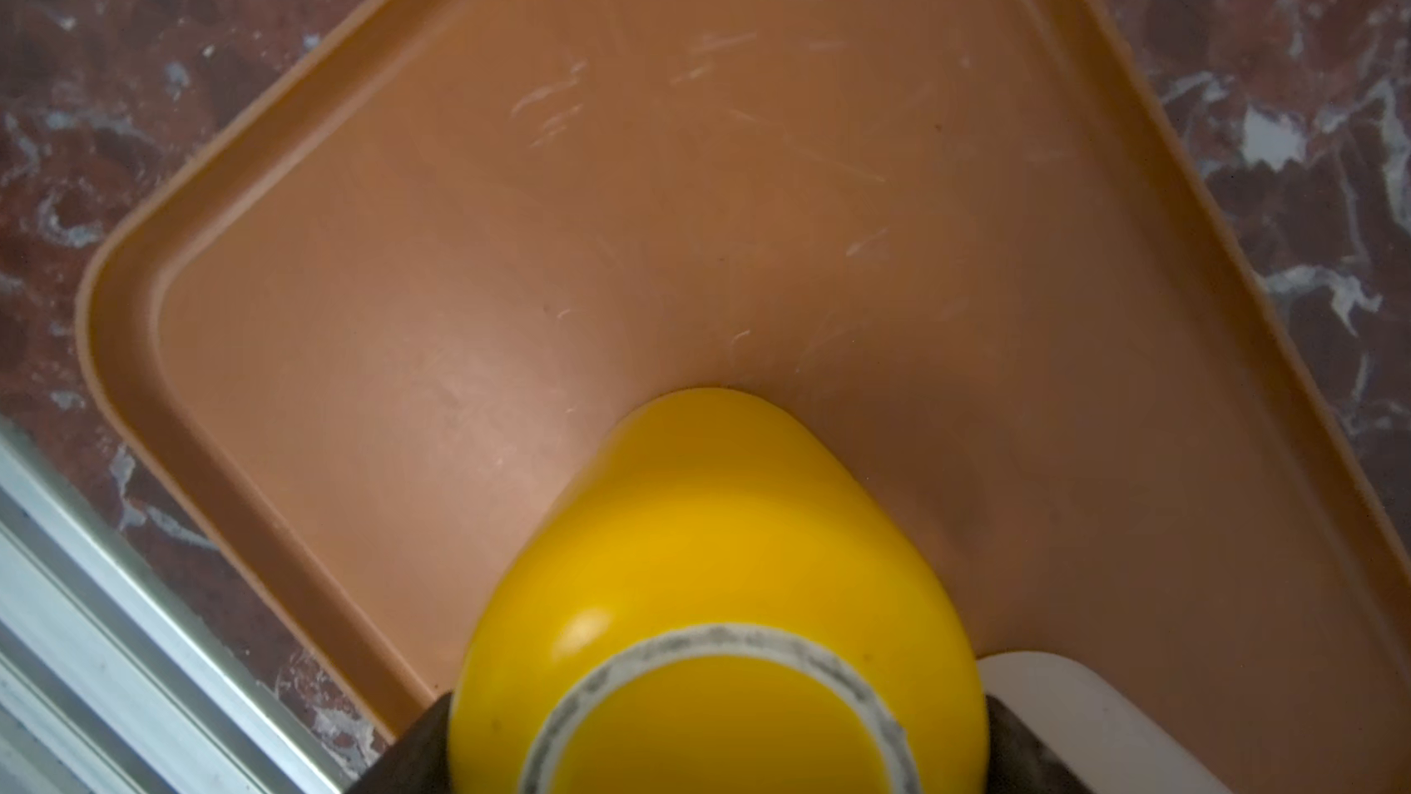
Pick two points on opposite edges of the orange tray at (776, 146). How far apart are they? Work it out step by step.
Actual span ≈ 33.0 cm
Opposite edges: (133, 215), (1329, 416)
Apparent span = √((1329 - 133)² + (416 - 215)²) = 1213 px
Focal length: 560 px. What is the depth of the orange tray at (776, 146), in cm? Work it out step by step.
Distance from the camera = focal length × actual span / apparent span = 560 × 33.0 / 1213 = 15.2 cm
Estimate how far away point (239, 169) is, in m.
0.15
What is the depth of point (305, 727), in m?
0.18
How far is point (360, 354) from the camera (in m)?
0.16
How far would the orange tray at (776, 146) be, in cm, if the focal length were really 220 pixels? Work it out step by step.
Distance from the camera = focal length × actual span / apparent span = 220 × 33.0 / 1213 = 6.0 cm
